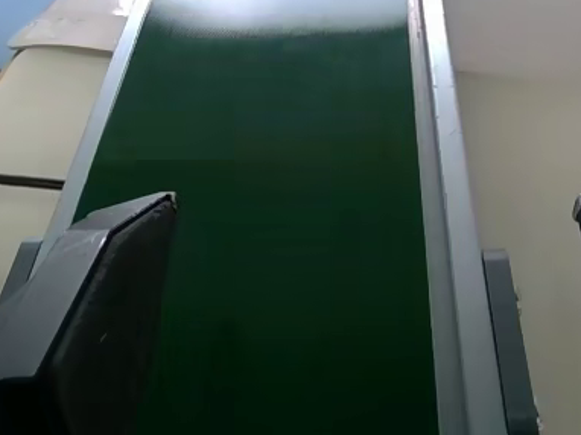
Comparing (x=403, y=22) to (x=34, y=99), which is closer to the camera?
(x=403, y=22)

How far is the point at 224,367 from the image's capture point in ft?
0.37

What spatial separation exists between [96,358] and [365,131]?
95 millimetres

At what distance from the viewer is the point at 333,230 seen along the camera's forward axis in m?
0.13

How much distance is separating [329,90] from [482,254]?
63mm

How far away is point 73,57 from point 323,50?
0.13 m

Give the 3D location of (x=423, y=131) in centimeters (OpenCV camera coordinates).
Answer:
(3.2, -2.1, 14.4)

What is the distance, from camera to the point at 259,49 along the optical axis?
0.17 m

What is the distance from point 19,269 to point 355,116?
0.08m

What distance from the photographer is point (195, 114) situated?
0.16 metres

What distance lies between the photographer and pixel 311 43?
0.17 metres

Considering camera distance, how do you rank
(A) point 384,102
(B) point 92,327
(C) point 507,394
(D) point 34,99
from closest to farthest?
(B) point 92,327 < (C) point 507,394 < (A) point 384,102 < (D) point 34,99

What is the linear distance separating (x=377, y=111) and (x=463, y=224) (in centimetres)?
4.1

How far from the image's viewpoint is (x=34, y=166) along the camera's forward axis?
0.22 m

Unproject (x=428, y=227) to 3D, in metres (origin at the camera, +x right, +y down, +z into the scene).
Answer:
(0.030, 0.002, 0.129)

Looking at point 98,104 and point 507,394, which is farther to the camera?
point 98,104

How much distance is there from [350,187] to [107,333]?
0.251 feet

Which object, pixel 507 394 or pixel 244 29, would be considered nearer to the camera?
pixel 507 394

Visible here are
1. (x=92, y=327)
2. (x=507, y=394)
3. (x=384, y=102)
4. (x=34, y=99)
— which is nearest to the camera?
(x=92, y=327)

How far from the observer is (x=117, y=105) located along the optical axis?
16.7 centimetres

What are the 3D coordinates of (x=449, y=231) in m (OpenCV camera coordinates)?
(0.033, 0.003, 0.125)

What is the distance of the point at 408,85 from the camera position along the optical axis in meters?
0.15

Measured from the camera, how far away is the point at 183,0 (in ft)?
0.62
